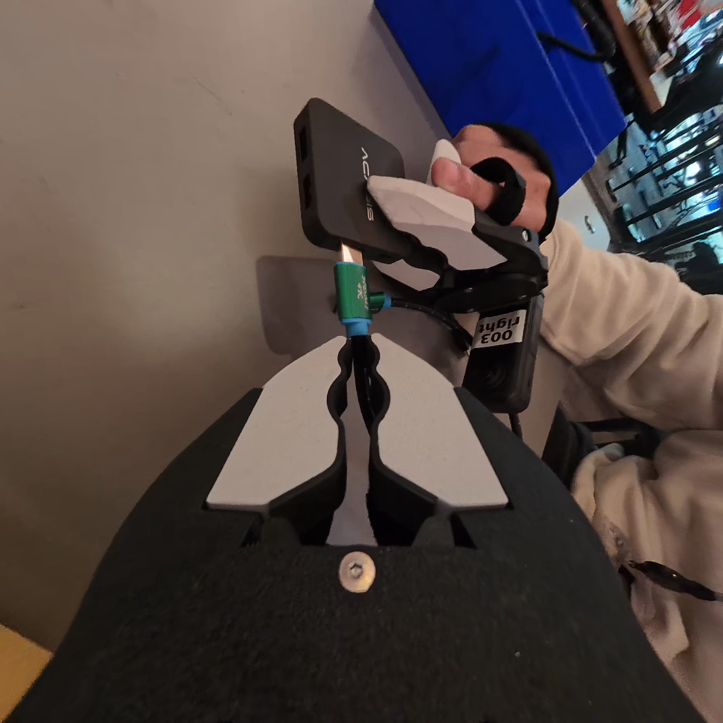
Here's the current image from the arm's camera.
<question>Find the distance between point (445, 333) and the camera. I need it in cm.</question>
<answer>27.0 centimeters</answer>
<question>What's the distance to point (464, 150) from the camera position? I need it in cm.</question>
<answer>19.3 centimeters</answer>
<question>Check if point (257, 505) is closer to camera than point (25, 337). Answer yes or no.</question>
<answer>yes</answer>
<question>Can you tell how far point (661, 616) is from the camera? I need it in cm.</question>
<answer>29.0 centimeters</answer>
<question>distance camera point (64, 427)
I need it in cm.</question>
<answer>12.7 centimeters</answer>
<question>Point (706, 591): less than 50 centimeters from camera? Answer yes or no.</question>
<answer>yes</answer>
